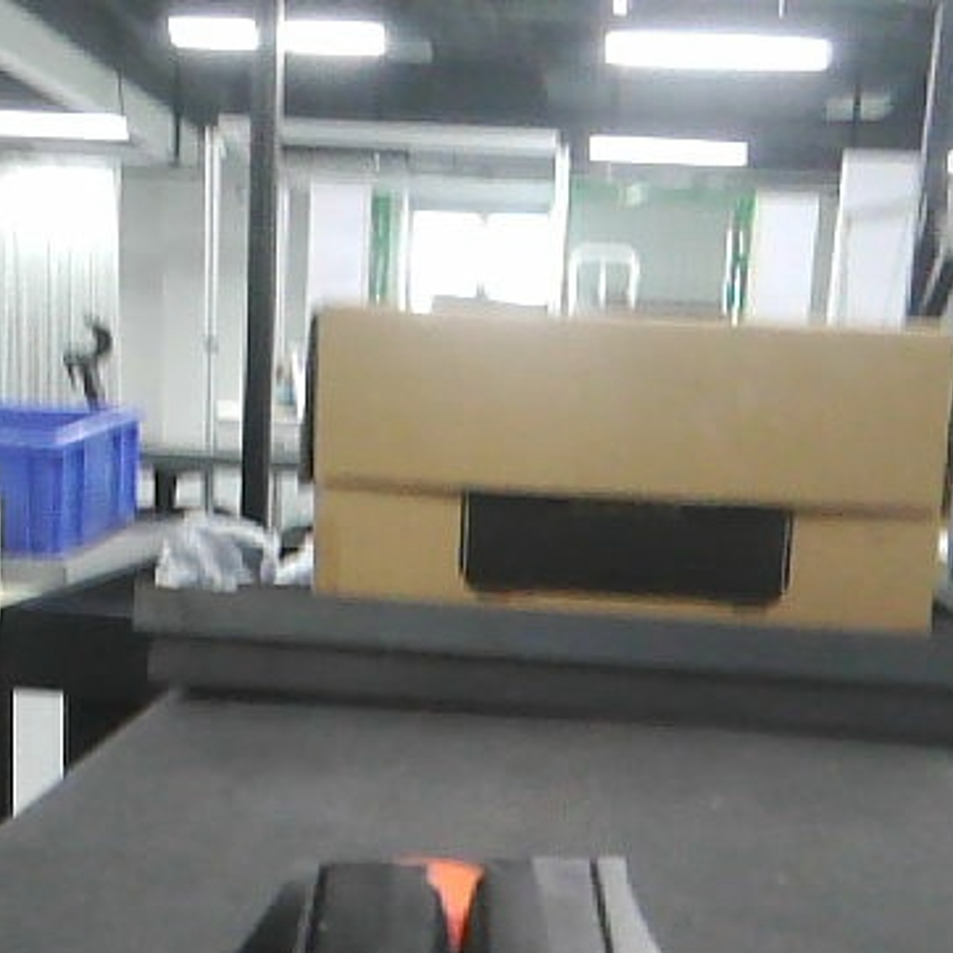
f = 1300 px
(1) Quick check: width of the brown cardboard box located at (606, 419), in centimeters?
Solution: Roughly 21.0 centimeters.
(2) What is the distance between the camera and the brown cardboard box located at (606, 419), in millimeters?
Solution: 940 millimeters from the camera.
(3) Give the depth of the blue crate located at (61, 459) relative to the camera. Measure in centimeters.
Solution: Estimated at 160.6 centimeters.
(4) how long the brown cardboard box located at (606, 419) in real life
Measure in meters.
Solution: 0.456 meters end to end.
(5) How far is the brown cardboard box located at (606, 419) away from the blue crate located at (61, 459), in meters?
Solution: About 0.890 meters.
